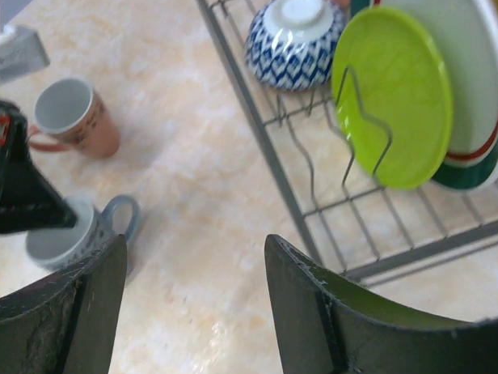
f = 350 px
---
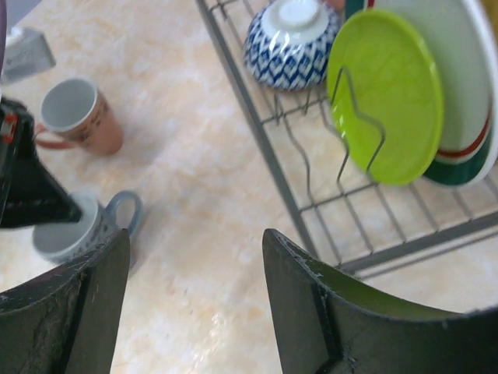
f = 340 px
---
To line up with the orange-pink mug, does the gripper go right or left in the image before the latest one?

Left

